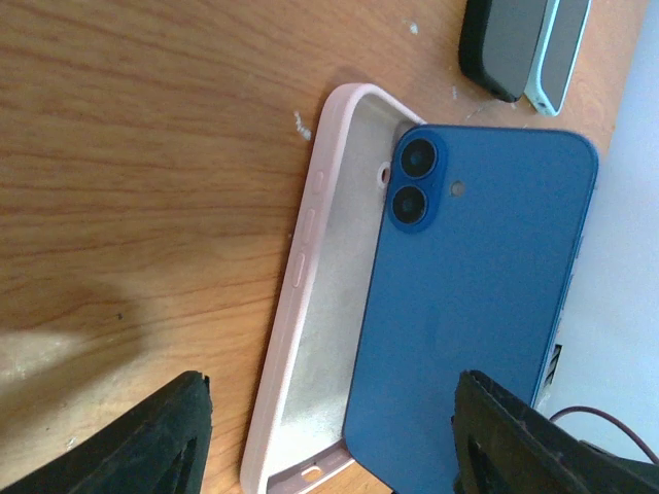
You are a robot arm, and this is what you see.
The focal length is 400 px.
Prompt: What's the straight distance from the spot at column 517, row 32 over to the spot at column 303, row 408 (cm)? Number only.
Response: 21.3

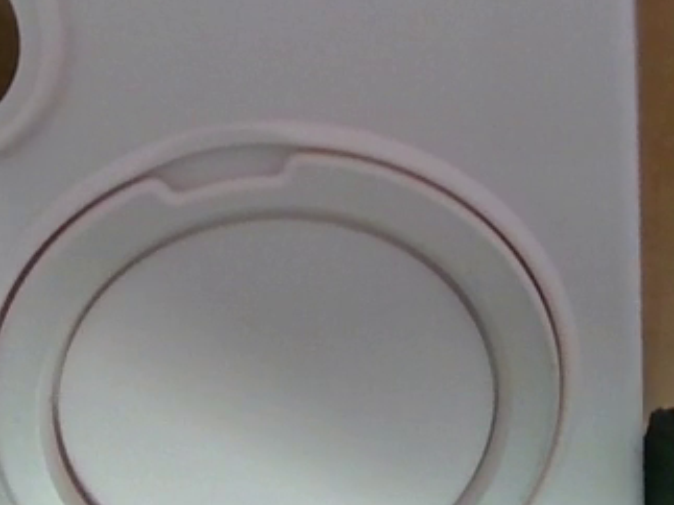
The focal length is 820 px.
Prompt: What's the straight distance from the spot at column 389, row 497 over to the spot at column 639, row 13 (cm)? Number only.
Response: 5.6

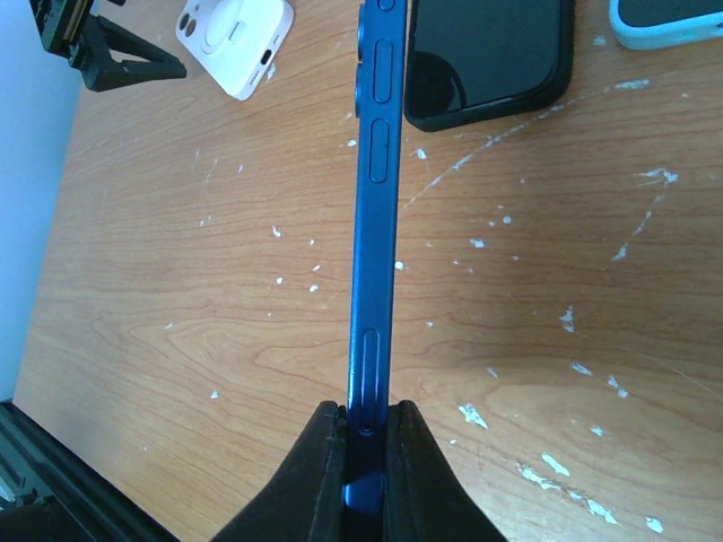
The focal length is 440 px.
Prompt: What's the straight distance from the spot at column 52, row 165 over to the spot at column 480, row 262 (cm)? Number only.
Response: 68.3

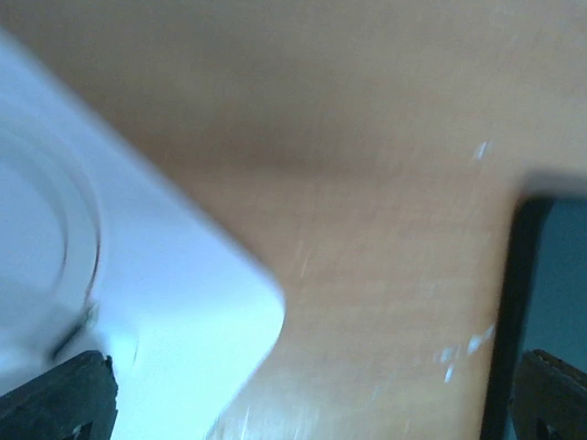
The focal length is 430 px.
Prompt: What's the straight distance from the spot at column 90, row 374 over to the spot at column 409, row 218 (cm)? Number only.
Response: 10.8

